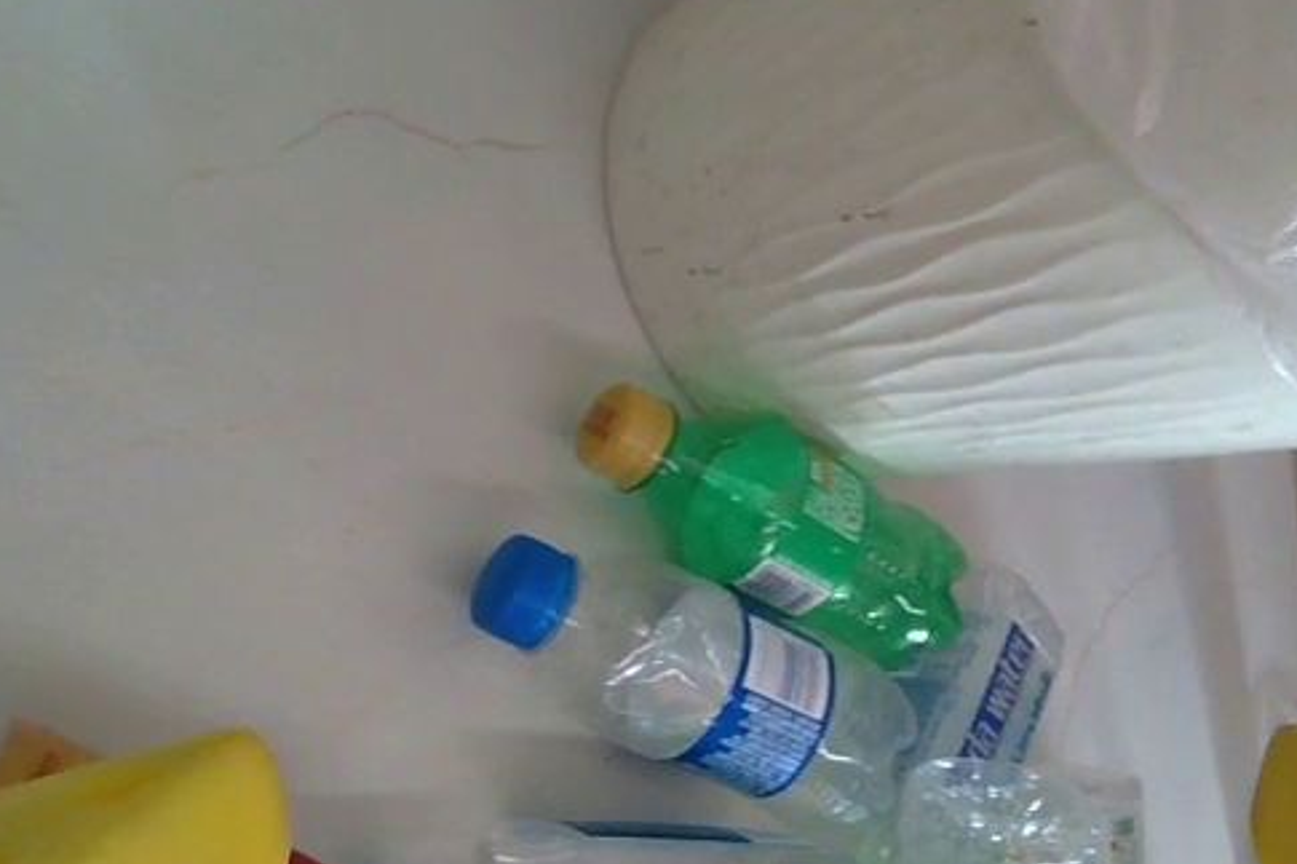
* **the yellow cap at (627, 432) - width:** 1 inch
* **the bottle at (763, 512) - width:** 2 inches
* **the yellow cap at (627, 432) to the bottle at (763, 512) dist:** 2 inches
